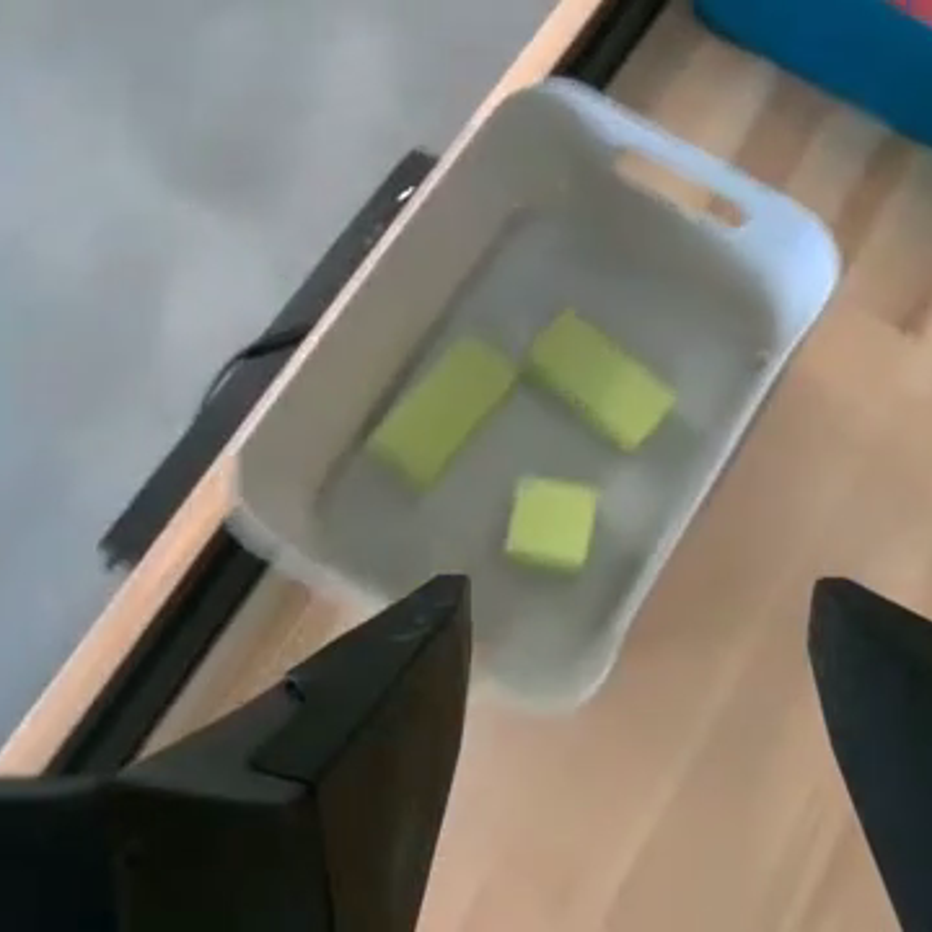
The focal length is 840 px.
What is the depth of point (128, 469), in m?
1.20
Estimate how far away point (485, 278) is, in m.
0.36
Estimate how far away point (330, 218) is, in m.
1.28
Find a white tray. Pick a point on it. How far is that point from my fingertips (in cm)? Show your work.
Where the fingertips would meet: pixel (658, 621), depth ≈ 11.0 cm
White tray: pixel (770, 247), depth ≈ 31.2 cm
Forward = object depth − fingertip depth = 31.2 − 11.0 = 20.2 cm
Right of the fingertips ≈ 6.0 cm
Down from the fingertips ≈ -10.4 cm
Straight-line distance = √(forward² + right² + down²) = √(20.2² + 6.0² + (-10.4)²) = 23.5 cm
